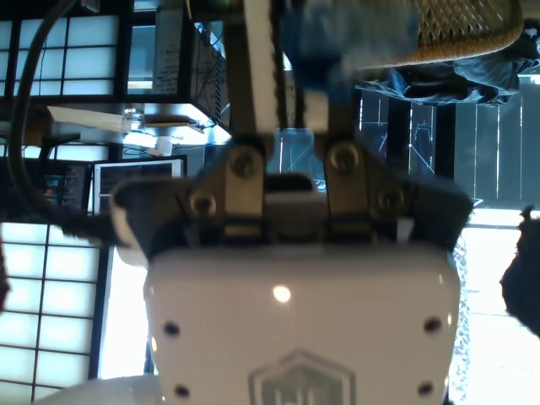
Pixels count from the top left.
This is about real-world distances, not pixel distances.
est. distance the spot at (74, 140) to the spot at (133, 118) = 0.57 m
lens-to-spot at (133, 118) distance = 1.80 m
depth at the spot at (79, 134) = 2.12 m
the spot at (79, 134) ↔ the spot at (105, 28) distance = 0.71 m
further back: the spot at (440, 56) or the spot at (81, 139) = the spot at (81, 139)
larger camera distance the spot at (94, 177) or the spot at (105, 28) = the spot at (105, 28)
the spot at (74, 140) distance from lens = 2.24 m
